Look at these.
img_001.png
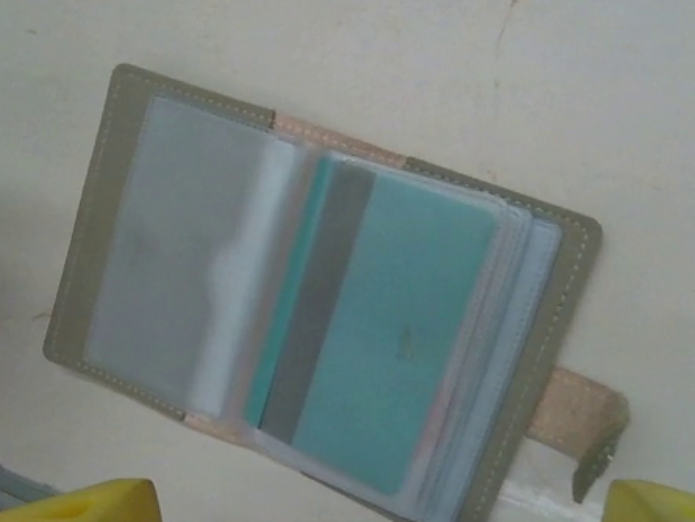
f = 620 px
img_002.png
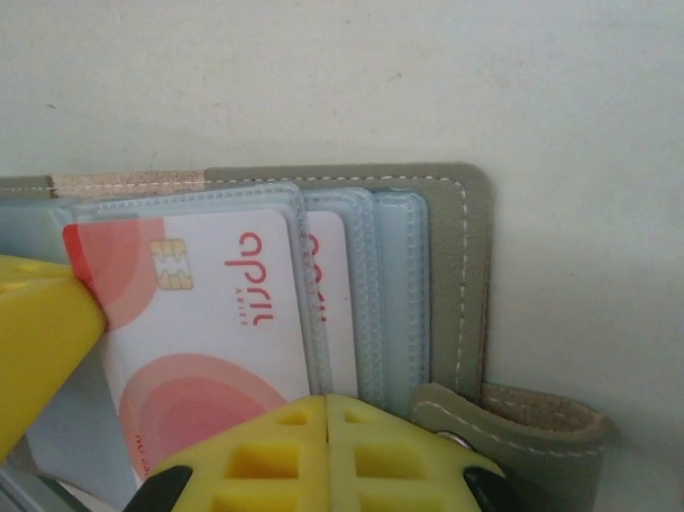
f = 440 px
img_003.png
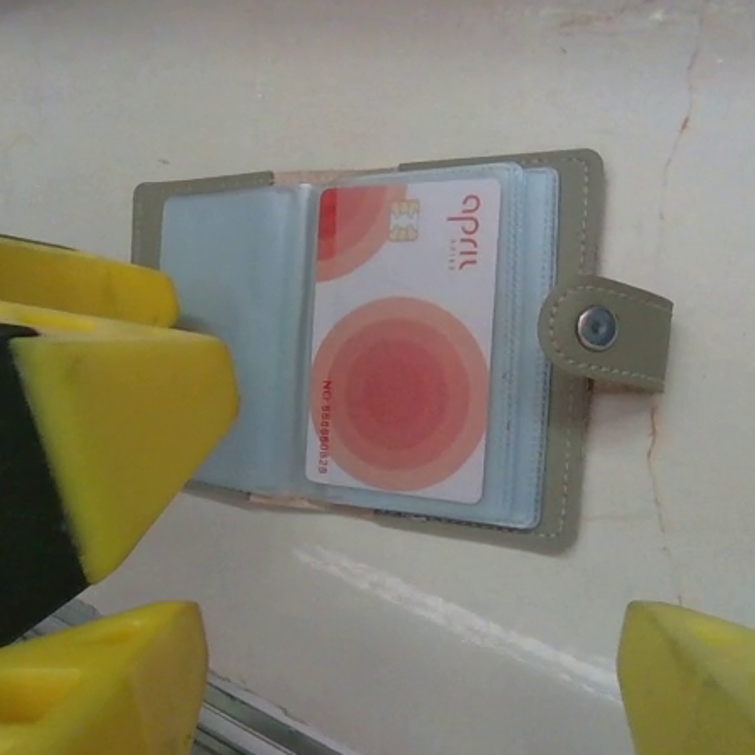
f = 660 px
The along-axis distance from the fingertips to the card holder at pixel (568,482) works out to 74 millimetres.
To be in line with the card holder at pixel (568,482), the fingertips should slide 40 millimetres right.
